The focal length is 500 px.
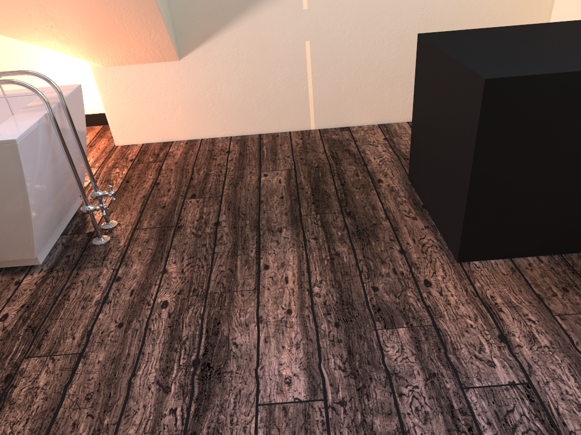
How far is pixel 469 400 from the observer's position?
5.03ft

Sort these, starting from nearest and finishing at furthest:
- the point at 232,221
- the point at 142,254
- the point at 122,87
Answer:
1. the point at 142,254
2. the point at 232,221
3. the point at 122,87

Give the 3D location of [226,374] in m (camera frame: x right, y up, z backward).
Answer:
(-0.22, -0.46, -1.70)

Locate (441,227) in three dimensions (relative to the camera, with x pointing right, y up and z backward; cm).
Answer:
(69, 5, -229)

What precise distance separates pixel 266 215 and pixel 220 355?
3.25 ft

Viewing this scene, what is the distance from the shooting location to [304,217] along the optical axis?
2.55 meters

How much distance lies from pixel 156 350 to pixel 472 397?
1078 millimetres

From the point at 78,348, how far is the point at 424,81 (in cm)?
188

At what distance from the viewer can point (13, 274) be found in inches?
90.2

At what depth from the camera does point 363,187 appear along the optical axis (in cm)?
278

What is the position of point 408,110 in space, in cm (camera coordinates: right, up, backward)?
(85, 91, -360)

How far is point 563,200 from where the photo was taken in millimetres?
1953

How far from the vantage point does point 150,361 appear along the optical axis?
1771mm

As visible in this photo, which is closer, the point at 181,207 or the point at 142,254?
the point at 142,254

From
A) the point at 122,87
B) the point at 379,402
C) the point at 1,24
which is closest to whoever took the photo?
the point at 379,402

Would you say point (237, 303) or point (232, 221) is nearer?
point (237, 303)

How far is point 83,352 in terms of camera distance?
1.83 metres

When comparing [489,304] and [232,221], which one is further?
[232,221]

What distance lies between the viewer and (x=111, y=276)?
2.23 meters

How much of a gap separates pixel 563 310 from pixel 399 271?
0.62 meters

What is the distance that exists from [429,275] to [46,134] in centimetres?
170

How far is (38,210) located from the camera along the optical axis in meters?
2.12

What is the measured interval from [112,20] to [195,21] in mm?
518
